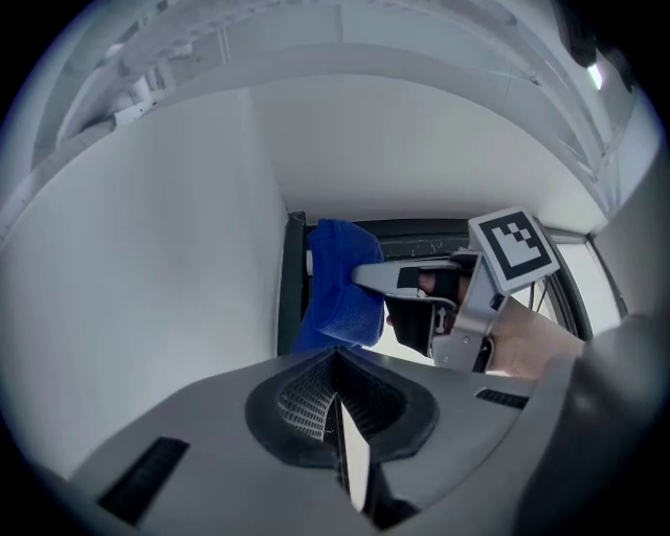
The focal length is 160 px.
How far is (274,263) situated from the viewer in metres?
0.246

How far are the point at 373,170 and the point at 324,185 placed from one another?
0.102 m

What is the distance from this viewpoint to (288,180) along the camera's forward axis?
0.278 m

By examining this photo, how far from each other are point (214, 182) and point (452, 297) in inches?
8.75

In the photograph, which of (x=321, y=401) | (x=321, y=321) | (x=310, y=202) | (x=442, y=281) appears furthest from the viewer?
(x=310, y=202)

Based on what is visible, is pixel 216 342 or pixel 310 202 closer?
pixel 216 342

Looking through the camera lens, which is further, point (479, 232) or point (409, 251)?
point (409, 251)

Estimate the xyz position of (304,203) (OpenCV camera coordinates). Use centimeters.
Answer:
(-7.0, -14.6, 33.1)

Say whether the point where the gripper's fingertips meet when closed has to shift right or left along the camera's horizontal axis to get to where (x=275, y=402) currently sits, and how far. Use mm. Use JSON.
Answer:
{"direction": "left", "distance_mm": 29}

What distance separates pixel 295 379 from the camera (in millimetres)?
61

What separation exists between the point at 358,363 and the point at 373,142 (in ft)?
1.020

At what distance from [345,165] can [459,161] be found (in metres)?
0.243

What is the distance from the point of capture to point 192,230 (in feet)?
0.276

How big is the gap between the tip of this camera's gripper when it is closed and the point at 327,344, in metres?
0.057

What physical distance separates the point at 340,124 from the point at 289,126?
0.080m

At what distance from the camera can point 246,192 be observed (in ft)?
0.527

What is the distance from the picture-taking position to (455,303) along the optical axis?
111 millimetres

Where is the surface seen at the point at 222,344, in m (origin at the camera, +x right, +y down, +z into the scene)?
(-0.091, 0.061, 0.104)

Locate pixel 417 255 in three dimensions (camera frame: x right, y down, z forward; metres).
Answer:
(0.160, -0.026, 0.291)

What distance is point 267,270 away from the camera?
21.5 centimetres

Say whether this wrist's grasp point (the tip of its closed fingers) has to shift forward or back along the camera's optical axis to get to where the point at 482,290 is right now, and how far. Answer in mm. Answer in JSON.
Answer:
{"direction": "back", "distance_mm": 20}

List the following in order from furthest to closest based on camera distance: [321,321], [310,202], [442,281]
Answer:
[310,202] → [321,321] → [442,281]

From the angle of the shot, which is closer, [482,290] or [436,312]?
[482,290]

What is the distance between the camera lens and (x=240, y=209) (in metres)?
0.148

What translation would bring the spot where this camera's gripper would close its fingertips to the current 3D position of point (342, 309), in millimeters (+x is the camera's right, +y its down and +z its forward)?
(-1, -14, 41)

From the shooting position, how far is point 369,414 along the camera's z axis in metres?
0.067

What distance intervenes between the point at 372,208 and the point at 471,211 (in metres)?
0.315
